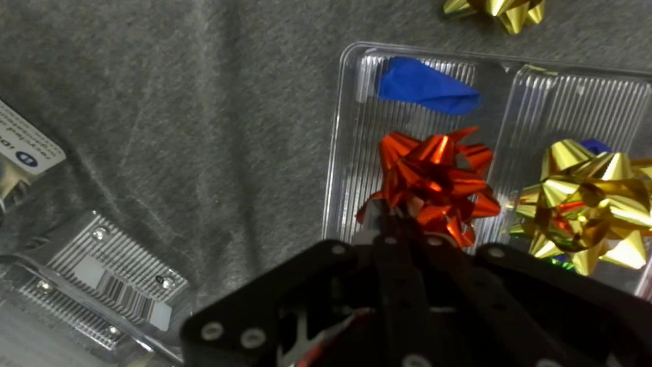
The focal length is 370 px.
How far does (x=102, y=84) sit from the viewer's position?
0.20 m

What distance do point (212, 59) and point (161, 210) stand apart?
0.315 feet

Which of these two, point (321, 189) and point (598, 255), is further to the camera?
point (321, 189)

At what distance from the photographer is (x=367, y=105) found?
21.9 centimetres

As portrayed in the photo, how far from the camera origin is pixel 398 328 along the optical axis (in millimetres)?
78

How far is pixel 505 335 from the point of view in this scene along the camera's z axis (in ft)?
0.25

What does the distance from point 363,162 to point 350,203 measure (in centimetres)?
2.8

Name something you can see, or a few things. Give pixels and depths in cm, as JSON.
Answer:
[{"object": "gold bow", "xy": [591, 204], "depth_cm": 17.3}, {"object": "shiny red ribbon bow", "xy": [438, 184], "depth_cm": 15.7}]

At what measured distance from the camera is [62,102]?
7.86 inches

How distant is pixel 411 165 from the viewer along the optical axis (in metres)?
0.16

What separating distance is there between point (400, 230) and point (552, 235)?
0.10 meters

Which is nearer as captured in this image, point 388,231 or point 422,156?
point 388,231

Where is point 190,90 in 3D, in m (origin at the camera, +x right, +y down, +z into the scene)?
(-0.075, -0.052, 0.206)

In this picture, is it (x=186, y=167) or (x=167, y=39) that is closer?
(x=167, y=39)

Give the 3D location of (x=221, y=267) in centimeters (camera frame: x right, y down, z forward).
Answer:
(-6.9, 5.4, 24.7)

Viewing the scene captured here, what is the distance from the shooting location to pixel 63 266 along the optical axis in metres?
0.16

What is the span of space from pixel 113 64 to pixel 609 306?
0.23 metres

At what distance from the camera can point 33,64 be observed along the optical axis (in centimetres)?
19.1
